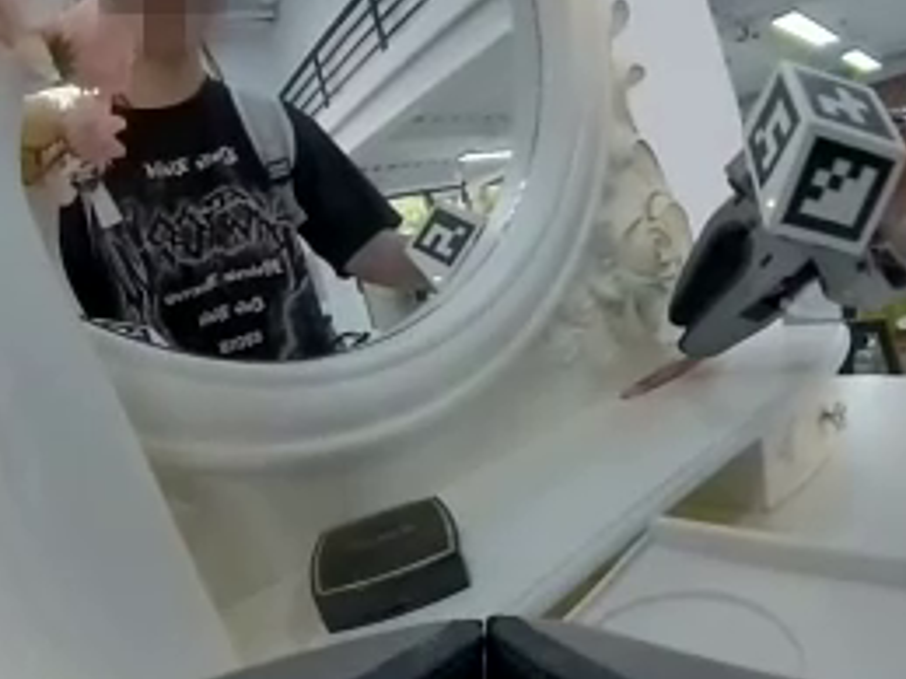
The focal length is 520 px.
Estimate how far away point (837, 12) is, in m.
2.98
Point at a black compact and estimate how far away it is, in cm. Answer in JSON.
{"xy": [386, 558], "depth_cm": 21.5}
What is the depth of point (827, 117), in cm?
22.9
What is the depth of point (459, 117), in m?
3.39
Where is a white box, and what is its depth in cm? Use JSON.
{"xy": [816, 624], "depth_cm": 15.4}
